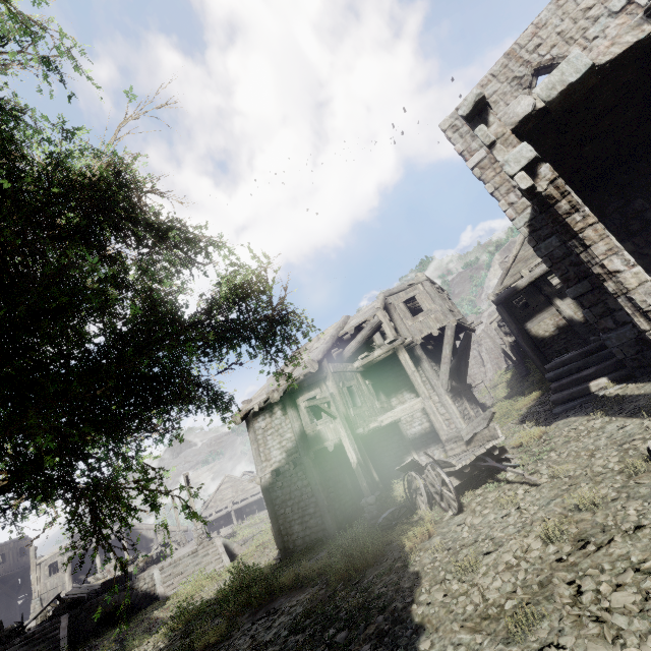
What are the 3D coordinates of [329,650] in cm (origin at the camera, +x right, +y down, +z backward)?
(5, 486, -486)

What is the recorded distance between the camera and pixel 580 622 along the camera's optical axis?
316cm

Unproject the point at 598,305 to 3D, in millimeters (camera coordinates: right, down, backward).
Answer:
(8109, -589, -9664)

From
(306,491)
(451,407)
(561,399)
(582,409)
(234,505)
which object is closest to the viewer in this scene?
(582,409)

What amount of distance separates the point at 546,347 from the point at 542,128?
56.4 feet

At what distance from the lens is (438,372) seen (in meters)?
16.8

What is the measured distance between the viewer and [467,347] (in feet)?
63.2

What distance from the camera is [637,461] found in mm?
5051

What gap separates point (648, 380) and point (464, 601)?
319 inches

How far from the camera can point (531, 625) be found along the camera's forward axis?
329 cm

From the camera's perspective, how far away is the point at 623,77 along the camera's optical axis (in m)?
6.00

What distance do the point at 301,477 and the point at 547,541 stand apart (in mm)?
10207

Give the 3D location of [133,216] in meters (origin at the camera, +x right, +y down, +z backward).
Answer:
(-2.59, -1.48, -4.39)

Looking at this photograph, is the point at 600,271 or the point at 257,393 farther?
the point at 257,393

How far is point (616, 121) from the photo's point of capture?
7.21 meters

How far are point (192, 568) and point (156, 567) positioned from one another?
376cm

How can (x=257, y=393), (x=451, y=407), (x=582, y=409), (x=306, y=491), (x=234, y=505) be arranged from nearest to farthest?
(x=582, y=409)
(x=306, y=491)
(x=451, y=407)
(x=257, y=393)
(x=234, y=505)

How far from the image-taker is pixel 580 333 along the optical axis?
18719 mm

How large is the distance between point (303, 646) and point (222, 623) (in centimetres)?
482

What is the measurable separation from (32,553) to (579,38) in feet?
140

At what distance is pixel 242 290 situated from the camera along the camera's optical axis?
16.5 feet

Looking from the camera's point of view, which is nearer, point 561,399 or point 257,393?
point 561,399

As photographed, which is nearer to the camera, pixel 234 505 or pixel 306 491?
pixel 306 491
